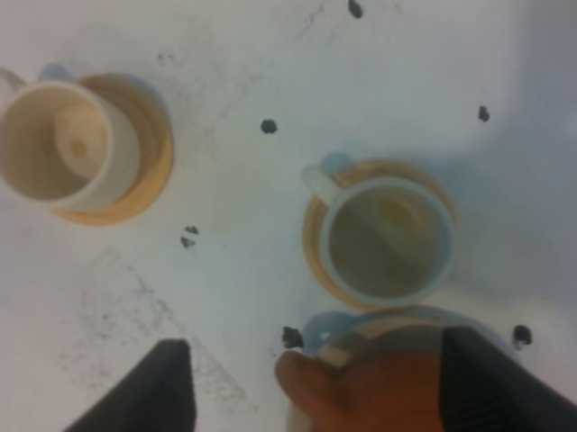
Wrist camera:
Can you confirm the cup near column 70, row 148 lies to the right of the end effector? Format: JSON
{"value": false}
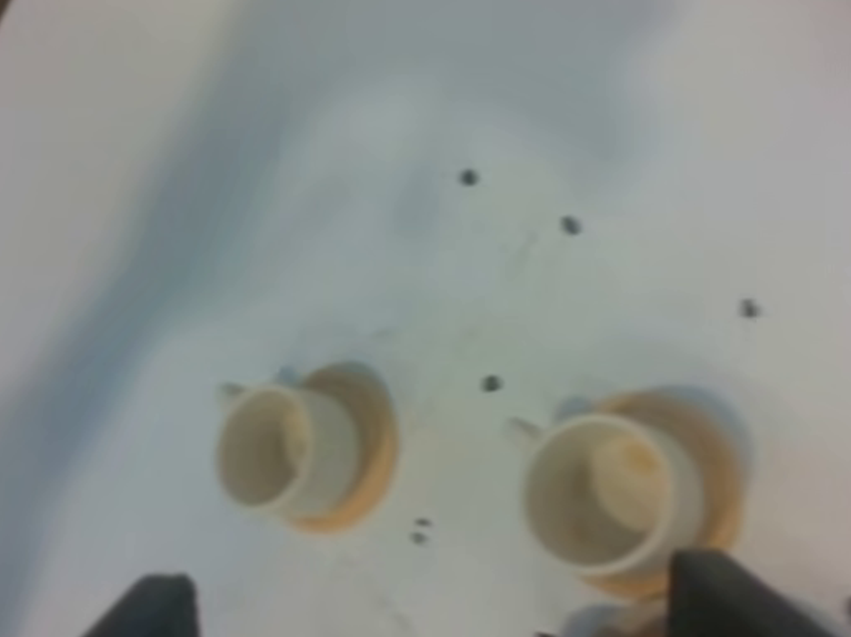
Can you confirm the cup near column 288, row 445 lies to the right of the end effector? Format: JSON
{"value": false}
